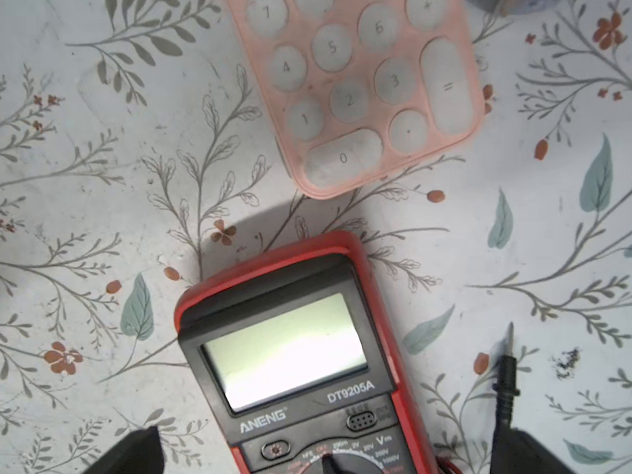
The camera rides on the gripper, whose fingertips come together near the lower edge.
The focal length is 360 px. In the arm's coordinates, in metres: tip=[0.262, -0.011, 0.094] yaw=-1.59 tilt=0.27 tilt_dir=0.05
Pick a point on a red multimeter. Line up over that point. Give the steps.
Red multimeter: at (283, 353)
Spot straight below the gripper: (337, 353)
Gap right in the picture ≈ -0.022 m
Gap up in the picture ≈ 0.000 m
Picture right, in the arm's axes = (cos(yaw), sin(yaw)) = (cos(-1.59), sin(-1.59)) = (-0.019, -1.000)
Picture up, in the arm's axes = (-sin(yaw), cos(yaw)) = (1.000, -0.019)
Move = gap right × picture right + gap up × picture up = -0.022 × (-0.019, -1.000) + 0.000 × (1.000, -0.019) = (0.000, 0.022) m
Goal = tip + move = (0.262, -0.011) + (0.000, 0.022) = (0.262, 0.011) m
Distance to move = √(0.000² + 0.022²) = 0.022 m
Lined up before moving (within 0.02 m)? 0.022 ≥ 0.02, so no
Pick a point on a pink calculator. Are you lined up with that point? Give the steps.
Pink calculator: at (361, 60)
Spot straight below the gripper: (337, 353)
Gap right in the picture ≈ 0.009 m
Gap up in the picture ≈ 0.110 m
Picture right, in the arm's axes = (cos(yaw), sin(yaw)) = (cos(-1.59), sin(-1.59)) = (-0.019, -1.000)
Picture up, in the arm's axes = (-sin(yaw), cos(yaw)) = (1.000, -0.019)
Move = gap right × picture right + gap up × picture up = 0.009 × (-0.019, -1.000) + 0.110 × (1.000, -0.019) = (0.110, -0.011) m
Goal = tip + move = (0.262, -0.011) + (0.110, -0.011) = (0.372, -0.022) m
Distance to move = √(0.110² + (-0.011)²) = 0.111 m
Lined up (within 0.02 m)? 0.111 ≥ 0.02, so no
